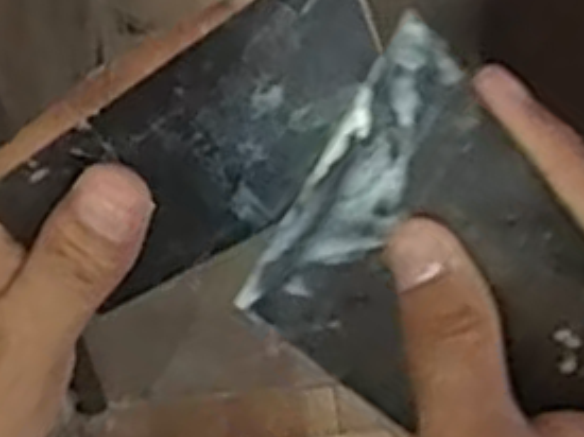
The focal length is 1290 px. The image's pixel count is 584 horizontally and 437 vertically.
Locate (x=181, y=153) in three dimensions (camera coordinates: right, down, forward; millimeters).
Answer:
(-27, -16, 313)

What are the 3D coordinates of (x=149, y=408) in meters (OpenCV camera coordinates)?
(-0.243, 0.324, 2.198)

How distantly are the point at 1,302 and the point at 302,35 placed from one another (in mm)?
95

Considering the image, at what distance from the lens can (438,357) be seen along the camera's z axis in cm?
31.5

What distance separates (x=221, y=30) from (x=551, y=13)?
185.9 centimetres

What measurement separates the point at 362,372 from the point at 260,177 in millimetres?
64

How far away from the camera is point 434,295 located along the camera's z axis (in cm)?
32.1

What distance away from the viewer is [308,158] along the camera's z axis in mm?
341

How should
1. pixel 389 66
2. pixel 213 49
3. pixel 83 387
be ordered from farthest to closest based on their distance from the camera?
1. pixel 83 387
2. pixel 389 66
3. pixel 213 49

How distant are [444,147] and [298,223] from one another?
2.23 inches

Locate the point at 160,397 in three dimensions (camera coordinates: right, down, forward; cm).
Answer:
(-22.4, 30.5, 219.3)

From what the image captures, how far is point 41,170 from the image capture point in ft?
0.95

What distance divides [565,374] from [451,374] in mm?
28

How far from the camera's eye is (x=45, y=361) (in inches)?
12.12

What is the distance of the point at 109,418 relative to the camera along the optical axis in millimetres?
2188

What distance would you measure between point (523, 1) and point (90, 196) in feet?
6.28

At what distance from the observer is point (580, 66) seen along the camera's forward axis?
79.69 inches

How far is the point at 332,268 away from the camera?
358 millimetres

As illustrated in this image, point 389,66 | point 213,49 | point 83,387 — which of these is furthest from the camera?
point 83,387

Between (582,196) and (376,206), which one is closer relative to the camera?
(582,196)

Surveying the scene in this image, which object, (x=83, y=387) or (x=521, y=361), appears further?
(x=83, y=387)

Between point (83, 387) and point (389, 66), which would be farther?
point (83, 387)

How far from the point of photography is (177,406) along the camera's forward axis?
7.176ft
